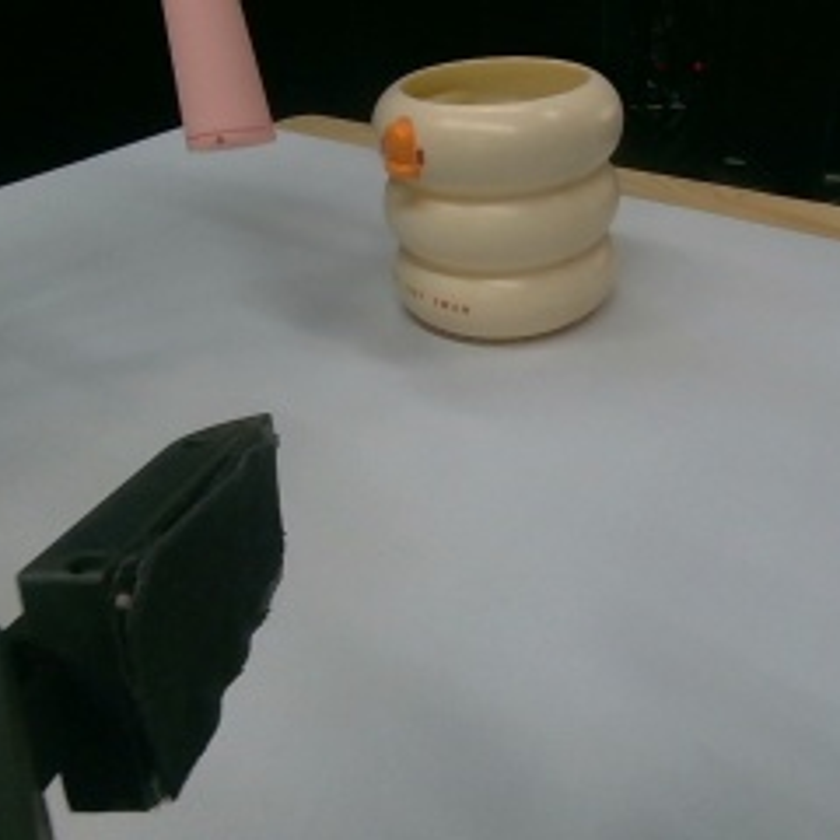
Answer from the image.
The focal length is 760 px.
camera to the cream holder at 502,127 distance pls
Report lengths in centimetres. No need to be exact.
The cream holder at 502,127 sits about 27 cm away.

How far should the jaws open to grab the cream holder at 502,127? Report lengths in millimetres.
That'd be about 95 mm.

